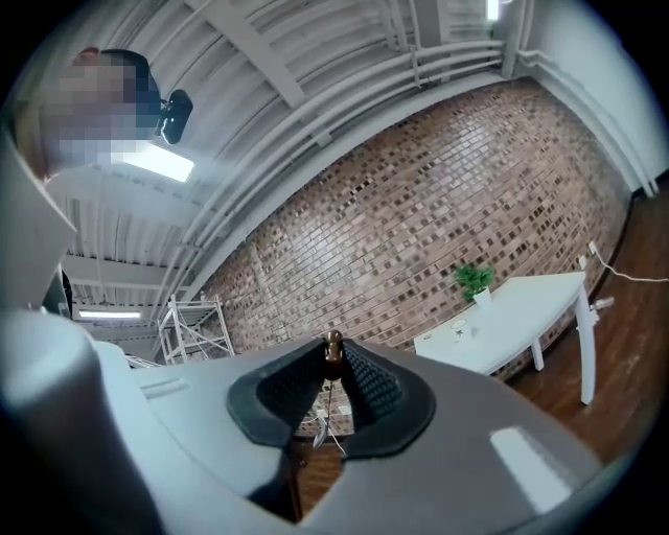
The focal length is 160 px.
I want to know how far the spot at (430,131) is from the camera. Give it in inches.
40.6
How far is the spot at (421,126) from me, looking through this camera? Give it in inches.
41.8
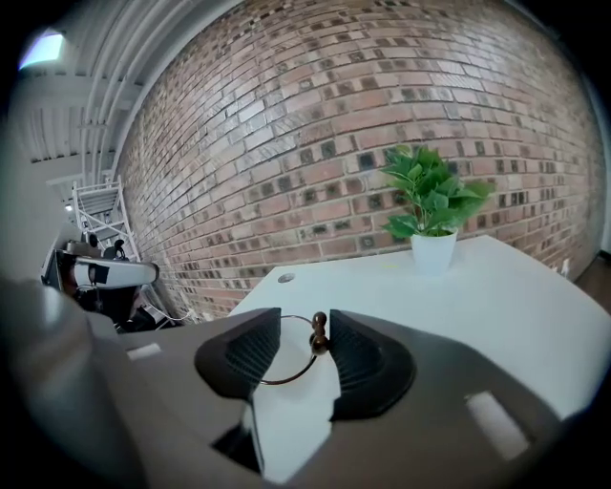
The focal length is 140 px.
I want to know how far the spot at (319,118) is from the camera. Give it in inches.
14.0
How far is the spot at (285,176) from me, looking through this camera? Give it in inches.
17.3
